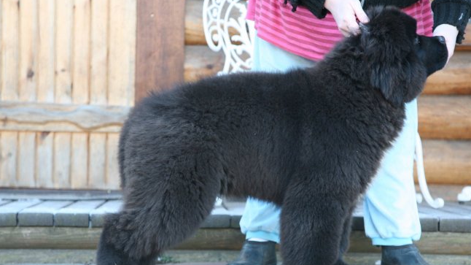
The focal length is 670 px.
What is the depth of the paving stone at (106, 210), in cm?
390.0
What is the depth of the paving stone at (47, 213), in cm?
387.3
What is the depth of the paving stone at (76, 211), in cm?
388.3
